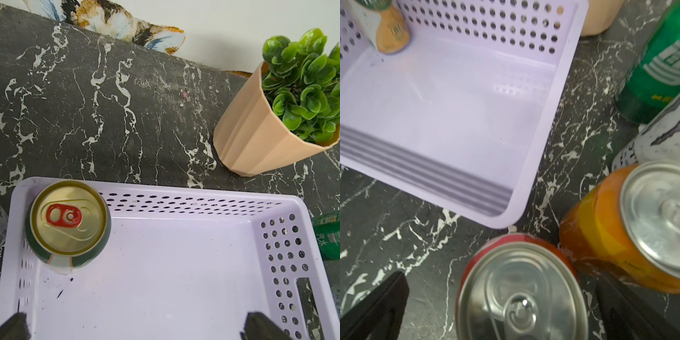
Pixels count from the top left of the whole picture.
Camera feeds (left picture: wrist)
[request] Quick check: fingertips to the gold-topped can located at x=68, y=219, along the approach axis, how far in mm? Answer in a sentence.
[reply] Projected onto the approach axis, the distance from the fingertips to the gold-topped can located at x=68, y=219 comes to 78 mm.
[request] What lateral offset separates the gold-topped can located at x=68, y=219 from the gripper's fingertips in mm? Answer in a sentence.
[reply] Centering the tool tip on the gold-topped can located at x=68, y=219 calls for a sideways translation of 52 mm to the left.
